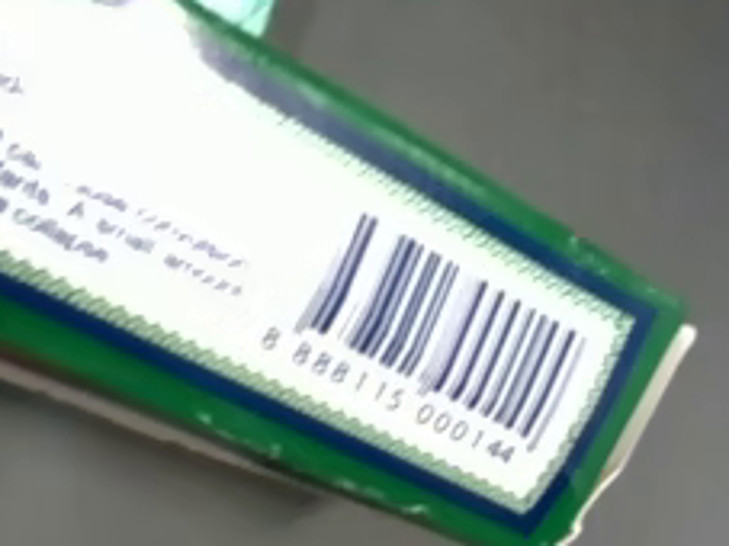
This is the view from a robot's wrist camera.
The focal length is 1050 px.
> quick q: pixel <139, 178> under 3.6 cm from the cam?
nope
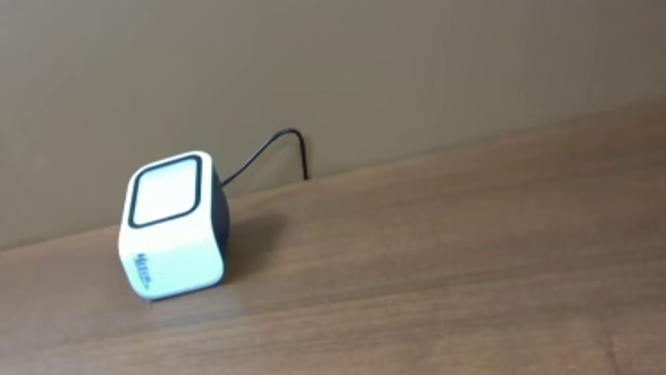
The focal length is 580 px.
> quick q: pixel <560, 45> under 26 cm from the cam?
nope
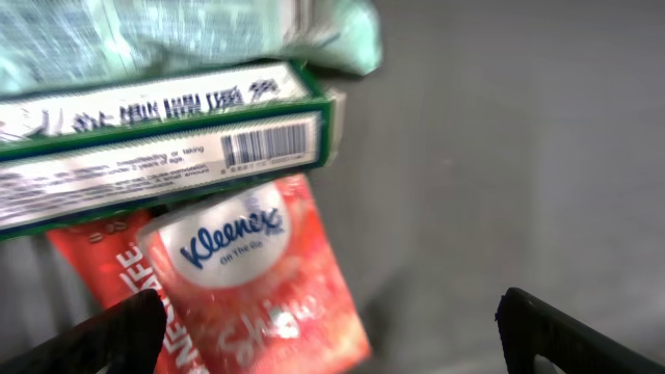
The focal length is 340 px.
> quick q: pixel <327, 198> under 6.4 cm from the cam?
nope
